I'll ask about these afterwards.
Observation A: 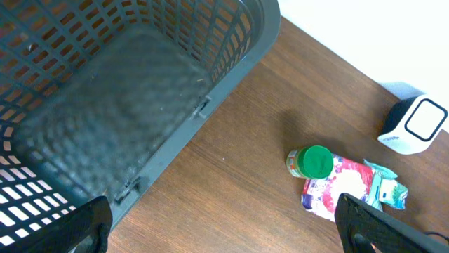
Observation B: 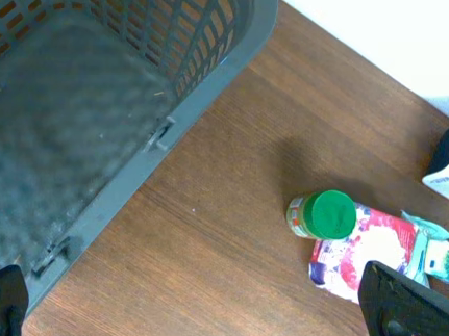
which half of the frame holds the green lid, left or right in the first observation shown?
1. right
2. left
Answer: 1
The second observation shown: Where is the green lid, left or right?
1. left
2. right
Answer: 2
